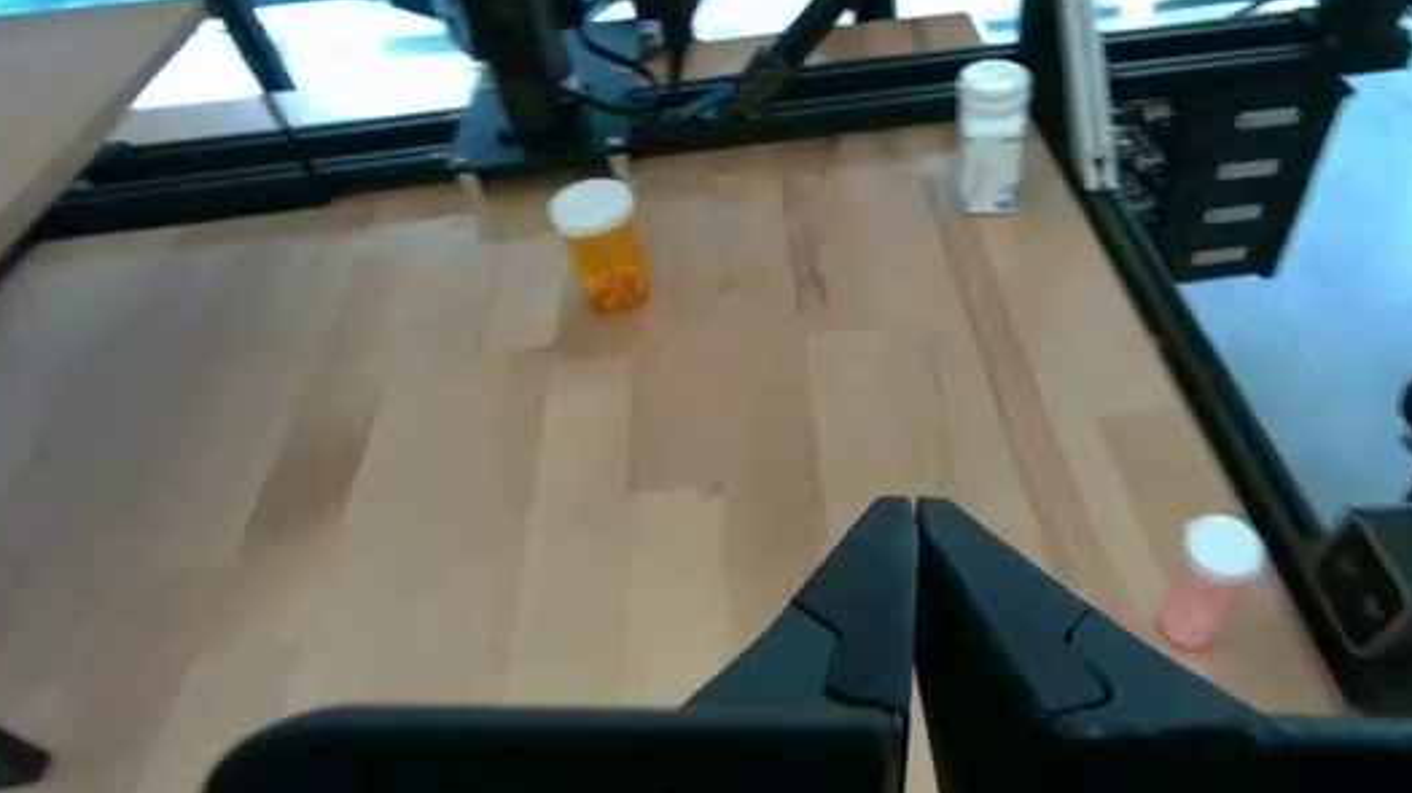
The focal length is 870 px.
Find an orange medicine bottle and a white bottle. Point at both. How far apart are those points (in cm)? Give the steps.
Orange medicine bottle: at (595, 200), depth ~ 47.9 cm
White bottle: at (996, 79), depth ~ 51.2 cm
Gap in the image plane ~ 24.1 cm
Depth gap = 51.2 - 47.9 = 3.3 cm
Total distance = sqrt(gap in the image plane**2 + depth gap**2) = sqrt(24.1**2 + 3.3**2) = 24.3 cm
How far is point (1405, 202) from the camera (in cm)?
184.4
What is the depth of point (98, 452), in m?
0.47
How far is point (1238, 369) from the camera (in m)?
1.53
